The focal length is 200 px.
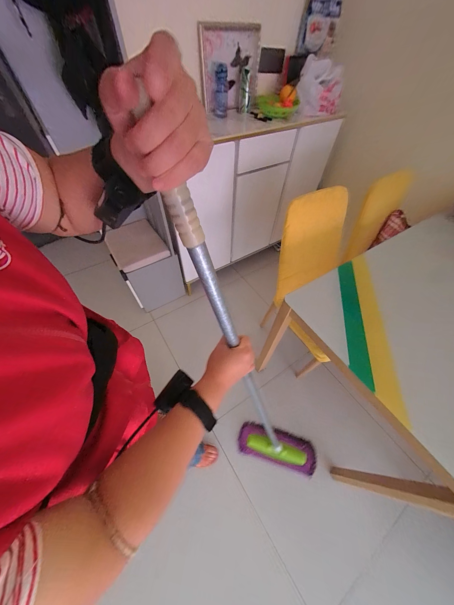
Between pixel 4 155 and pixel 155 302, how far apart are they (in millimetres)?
1259

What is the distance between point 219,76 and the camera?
3.139 feet

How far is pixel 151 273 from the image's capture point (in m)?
1.295

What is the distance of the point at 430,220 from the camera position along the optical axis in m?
0.931

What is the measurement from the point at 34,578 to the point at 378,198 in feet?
4.257

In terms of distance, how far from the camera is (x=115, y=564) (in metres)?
0.192

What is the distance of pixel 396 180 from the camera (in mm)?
865

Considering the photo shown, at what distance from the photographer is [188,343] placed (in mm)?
1455

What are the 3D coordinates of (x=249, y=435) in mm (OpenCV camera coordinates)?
(119, 704, 1065)

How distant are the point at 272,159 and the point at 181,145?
44.68 inches

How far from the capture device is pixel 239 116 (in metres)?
1.082

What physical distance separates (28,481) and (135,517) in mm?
126

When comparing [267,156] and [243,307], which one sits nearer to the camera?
[267,156]

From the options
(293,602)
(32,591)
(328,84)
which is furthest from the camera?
(328,84)

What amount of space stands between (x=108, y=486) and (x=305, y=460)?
3.679 ft

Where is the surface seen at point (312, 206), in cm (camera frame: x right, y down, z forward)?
(36.1, -40.4, 86.4)

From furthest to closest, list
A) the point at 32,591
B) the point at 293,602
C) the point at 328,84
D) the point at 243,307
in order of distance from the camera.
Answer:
the point at 243,307 > the point at 328,84 > the point at 293,602 > the point at 32,591

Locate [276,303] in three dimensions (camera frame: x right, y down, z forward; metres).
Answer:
(0.269, 0.008, 1.101)

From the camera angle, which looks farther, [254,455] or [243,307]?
[243,307]

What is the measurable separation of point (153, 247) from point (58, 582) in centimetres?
120.3

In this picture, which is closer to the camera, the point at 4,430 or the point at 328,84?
the point at 4,430

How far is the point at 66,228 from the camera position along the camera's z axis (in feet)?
1.009

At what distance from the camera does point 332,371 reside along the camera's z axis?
1.201 metres
